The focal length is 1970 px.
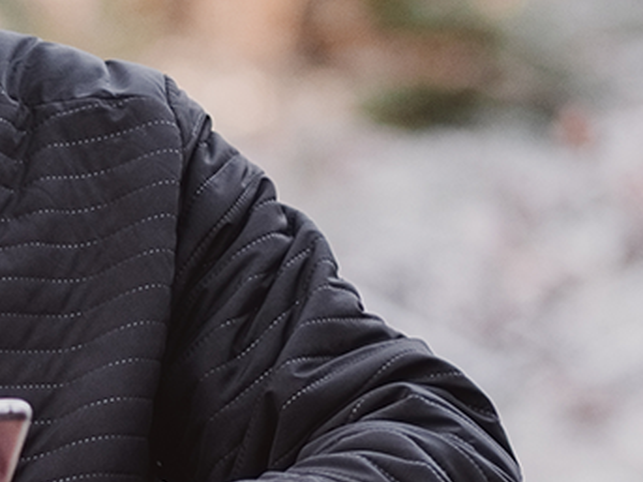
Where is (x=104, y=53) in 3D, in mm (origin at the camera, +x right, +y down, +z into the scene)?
(-1117, -964, 10036)

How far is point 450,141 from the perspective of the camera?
32.2 feet

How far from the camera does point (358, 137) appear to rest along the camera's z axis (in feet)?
33.2

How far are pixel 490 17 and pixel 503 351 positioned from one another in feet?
12.0

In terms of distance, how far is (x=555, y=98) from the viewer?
10.2m

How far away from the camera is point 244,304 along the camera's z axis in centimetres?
229

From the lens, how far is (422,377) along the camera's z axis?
7.37ft

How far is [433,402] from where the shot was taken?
2194 millimetres

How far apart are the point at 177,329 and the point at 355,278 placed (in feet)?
17.0

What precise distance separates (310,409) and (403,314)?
4.48m

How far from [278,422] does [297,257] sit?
0.74 feet

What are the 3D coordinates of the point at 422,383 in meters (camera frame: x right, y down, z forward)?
(0.11, 0.16, 2.23)

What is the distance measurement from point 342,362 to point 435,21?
7862 millimetres

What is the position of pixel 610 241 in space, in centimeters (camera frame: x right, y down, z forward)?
(108, 0, 752)

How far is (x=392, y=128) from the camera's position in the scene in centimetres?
1019

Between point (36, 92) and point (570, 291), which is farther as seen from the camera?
point (570, 291)

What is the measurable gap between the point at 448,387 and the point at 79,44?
26.6 ft

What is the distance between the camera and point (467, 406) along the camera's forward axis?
2265 mm

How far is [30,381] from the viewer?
217 cm
